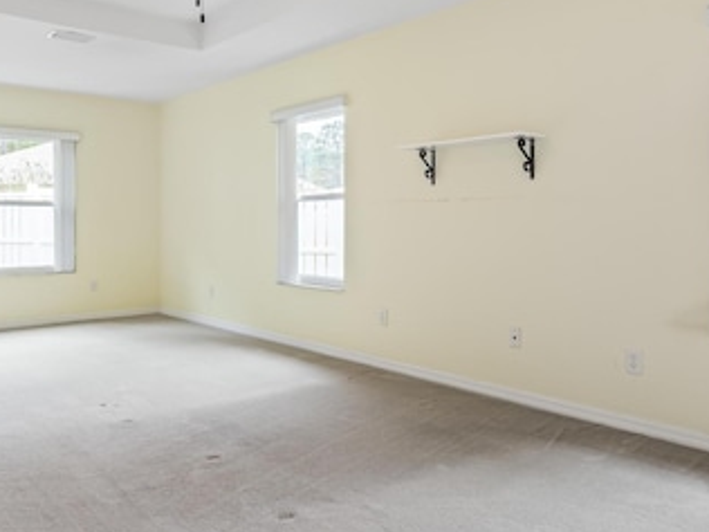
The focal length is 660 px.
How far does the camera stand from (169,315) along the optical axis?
7266mm

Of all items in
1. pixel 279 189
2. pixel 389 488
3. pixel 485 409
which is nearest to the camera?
pixel 389 488

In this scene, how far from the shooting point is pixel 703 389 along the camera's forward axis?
3340mm

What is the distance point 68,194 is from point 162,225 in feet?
3.66

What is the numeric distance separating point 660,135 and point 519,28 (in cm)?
107

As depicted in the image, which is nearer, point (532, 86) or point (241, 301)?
point (532, 86)

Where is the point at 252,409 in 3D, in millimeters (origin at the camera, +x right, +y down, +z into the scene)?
(-601, 812, 3844)

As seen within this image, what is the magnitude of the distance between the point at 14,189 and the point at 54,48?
80.9 inches

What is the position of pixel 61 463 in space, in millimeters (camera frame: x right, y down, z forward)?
(-1326, 881, 2954)

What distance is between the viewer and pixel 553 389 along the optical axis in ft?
12.9

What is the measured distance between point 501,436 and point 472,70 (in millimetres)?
2195

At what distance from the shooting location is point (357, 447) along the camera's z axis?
327 centimetres

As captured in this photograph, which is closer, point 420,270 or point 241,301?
point 420,270

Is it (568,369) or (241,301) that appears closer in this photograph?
(568,369)

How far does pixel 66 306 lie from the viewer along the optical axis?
6747mm

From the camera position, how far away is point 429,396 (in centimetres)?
421

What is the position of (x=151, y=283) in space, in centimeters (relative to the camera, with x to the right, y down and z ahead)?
(-233, 19, 742)

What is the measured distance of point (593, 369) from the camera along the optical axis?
3739 mm

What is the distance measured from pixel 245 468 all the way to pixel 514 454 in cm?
124

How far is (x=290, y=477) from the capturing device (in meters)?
2.90

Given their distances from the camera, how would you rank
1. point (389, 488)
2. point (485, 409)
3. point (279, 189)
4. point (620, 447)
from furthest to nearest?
point (279, 189) → point (485, 409) → point (620, 447) → point (389, 488)

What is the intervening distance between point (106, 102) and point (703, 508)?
6360mm

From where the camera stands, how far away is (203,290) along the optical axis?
6792 millimetres
